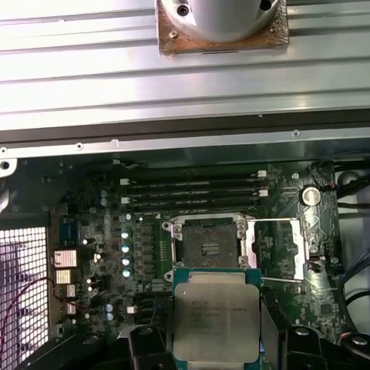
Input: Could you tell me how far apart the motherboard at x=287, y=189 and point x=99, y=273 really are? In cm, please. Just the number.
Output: 22.7
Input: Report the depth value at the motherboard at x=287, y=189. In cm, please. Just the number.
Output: 33.3
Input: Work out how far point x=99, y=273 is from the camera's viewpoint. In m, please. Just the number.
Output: 0.339
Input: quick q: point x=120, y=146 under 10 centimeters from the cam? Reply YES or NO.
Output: NO
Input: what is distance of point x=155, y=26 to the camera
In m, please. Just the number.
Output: 0.382
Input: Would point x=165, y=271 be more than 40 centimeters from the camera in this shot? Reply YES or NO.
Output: NO
